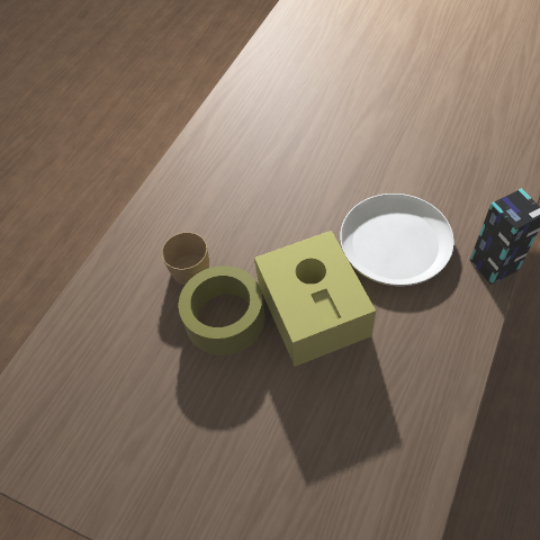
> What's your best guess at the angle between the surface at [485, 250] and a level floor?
90 degrees
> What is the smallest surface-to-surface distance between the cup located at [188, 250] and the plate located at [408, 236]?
18.4 cm
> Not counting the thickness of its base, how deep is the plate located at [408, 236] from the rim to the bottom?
1.6 cm
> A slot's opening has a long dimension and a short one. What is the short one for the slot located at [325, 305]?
2.1 cm
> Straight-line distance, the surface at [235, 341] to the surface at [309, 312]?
10.2 cm
